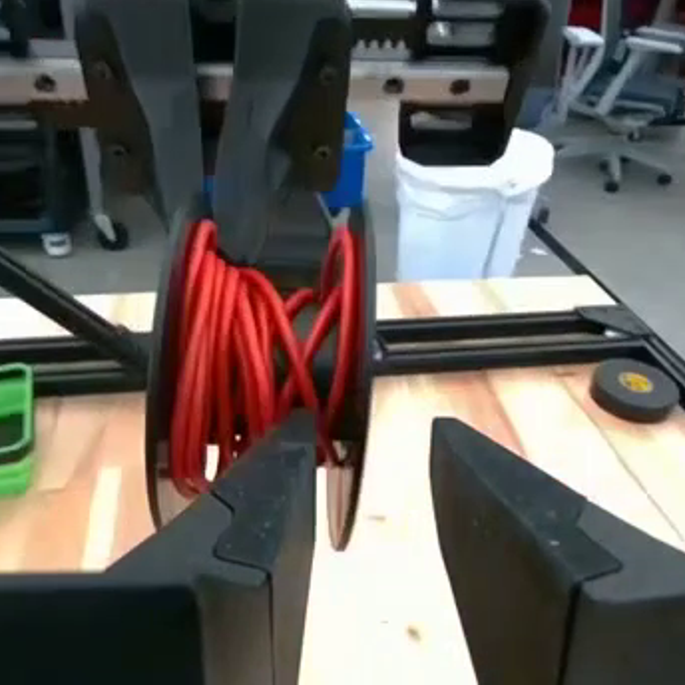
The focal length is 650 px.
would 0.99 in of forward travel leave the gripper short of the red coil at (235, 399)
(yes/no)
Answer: no
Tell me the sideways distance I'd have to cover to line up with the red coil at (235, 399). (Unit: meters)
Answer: left: 0.026 m
